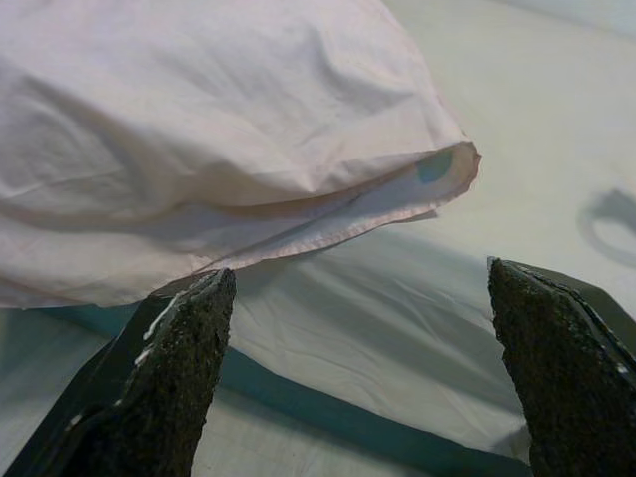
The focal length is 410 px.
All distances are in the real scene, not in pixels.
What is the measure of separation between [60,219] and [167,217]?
0.063 m

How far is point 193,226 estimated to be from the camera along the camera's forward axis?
11.57 inches

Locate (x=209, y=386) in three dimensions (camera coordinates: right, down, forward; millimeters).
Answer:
(-24, 33, 90)

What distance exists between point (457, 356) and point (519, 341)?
11.42 inches

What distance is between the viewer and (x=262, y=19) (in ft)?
0.790

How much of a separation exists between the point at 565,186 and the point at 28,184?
432 millimetres

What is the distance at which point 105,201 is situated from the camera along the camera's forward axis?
25.4 cm

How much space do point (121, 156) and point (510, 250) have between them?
11.15 inches

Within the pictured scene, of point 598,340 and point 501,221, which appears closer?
point 598,340

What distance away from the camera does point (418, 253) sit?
0.318 metres

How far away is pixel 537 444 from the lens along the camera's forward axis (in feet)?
0.259

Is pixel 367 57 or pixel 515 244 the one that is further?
pixel 515 244

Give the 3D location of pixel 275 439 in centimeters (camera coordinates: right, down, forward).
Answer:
(-6.2, 29.3, 58.9)

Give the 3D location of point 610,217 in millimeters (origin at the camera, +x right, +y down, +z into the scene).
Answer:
(265, -19, 363)

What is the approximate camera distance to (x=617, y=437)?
0.059 meters

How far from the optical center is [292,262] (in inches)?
13.53

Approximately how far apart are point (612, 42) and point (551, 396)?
0.988 metres

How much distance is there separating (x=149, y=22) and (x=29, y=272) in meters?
0.168

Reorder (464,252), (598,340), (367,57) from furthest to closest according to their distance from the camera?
1. (464,252)
2. (367,57)
3. (598,340)

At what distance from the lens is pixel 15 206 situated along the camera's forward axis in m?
0.230

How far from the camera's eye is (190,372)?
78 millimetres

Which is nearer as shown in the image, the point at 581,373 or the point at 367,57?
the point at 581,373

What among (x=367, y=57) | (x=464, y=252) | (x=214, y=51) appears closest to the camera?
(x=214, y=51)
